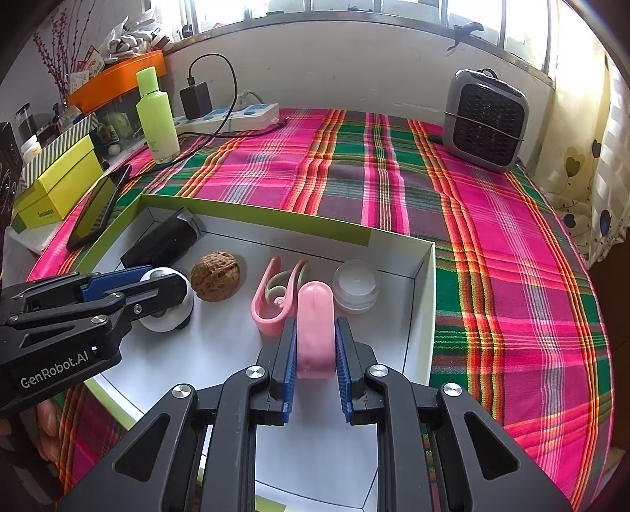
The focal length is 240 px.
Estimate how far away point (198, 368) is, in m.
0.118
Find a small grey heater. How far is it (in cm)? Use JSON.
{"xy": [486, 112], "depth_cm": 20.0}
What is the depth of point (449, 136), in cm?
25.3
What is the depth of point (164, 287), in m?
0.116
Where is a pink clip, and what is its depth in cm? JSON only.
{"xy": [315, 308], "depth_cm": 11.2}
